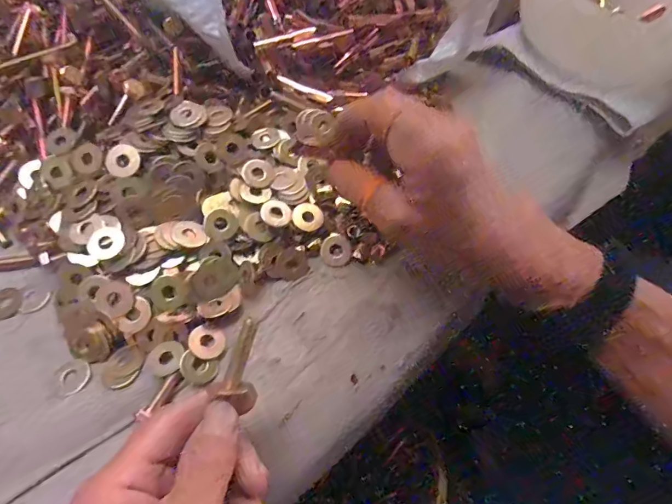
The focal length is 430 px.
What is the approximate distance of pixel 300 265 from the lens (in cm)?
28.6

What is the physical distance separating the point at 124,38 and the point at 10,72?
0.261 ft

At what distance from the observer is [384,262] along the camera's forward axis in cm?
28.4

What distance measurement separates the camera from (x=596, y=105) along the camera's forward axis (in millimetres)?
328

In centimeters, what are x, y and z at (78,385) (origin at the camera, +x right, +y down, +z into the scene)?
(-14.6, 7.6, 24.3)

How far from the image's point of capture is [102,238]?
25.5 centimetres

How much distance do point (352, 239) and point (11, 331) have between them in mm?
217

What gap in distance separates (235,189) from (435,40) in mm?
193

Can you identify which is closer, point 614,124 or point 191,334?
point 191,334

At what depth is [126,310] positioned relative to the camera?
0.250 m

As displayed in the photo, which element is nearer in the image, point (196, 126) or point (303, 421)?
point (303, 421)

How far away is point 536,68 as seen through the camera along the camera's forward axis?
36.1 centimetres

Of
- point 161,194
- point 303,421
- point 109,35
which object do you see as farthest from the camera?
point 109,35

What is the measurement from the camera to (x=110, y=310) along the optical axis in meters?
0.249

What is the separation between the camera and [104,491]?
0.538ft

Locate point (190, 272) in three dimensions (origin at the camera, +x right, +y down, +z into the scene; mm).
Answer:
(-89, 13, 264)

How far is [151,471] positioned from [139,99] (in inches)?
9.35

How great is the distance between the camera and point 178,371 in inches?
9.57

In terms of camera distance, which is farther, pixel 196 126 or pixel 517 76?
pixel 517 76

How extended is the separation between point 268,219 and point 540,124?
23.7cm

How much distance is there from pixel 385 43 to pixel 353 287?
0.629 feet

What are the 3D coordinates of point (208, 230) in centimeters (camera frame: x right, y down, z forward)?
(-8.1, -1.3, 27.3)

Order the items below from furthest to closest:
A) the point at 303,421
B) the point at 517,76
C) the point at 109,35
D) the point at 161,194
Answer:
the point at 517,76, the point at 109,35, the point at 161,194, the point at 303,421
